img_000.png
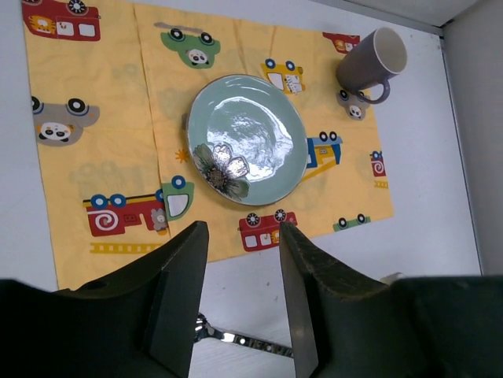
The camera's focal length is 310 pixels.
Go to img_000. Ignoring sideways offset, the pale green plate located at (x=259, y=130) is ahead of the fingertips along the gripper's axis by 292 millimetres.
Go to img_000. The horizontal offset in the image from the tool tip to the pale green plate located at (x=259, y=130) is 16 millimetres right.
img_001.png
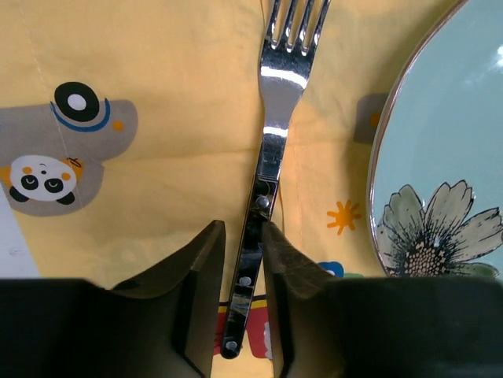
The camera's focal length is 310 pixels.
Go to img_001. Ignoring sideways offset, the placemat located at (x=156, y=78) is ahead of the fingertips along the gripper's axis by 43 millimetres.
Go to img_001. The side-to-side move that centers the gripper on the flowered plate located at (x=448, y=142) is 103 millimetres right.
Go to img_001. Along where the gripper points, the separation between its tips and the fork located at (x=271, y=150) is 26 millimetres.
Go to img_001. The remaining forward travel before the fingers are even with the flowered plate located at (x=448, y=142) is 33 millimetres.
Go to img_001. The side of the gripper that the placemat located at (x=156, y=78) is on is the left.
